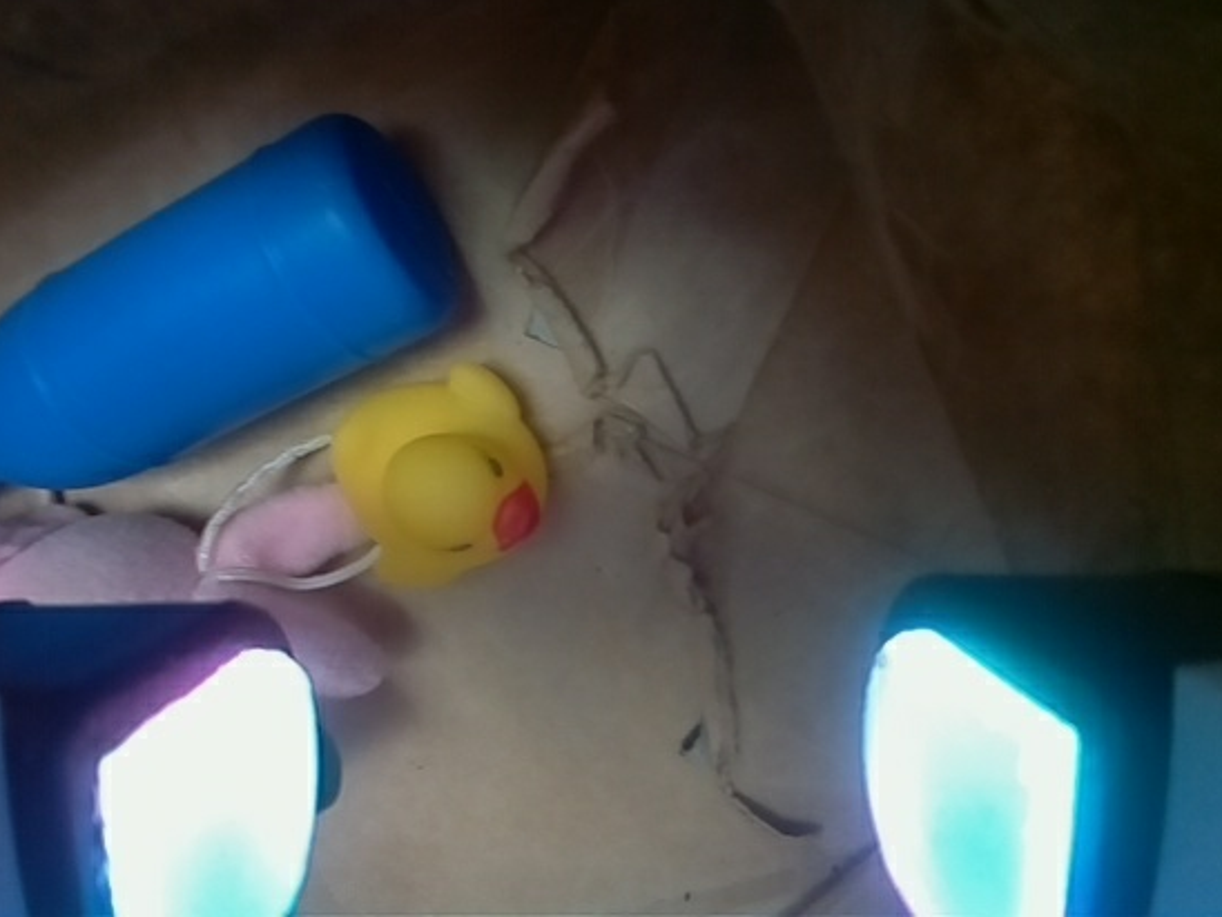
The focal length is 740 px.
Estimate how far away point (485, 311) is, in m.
0.12
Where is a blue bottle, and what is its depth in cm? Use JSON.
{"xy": [192, 369], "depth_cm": 10.1}
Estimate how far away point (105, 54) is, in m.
0.11
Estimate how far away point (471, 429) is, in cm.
11.1
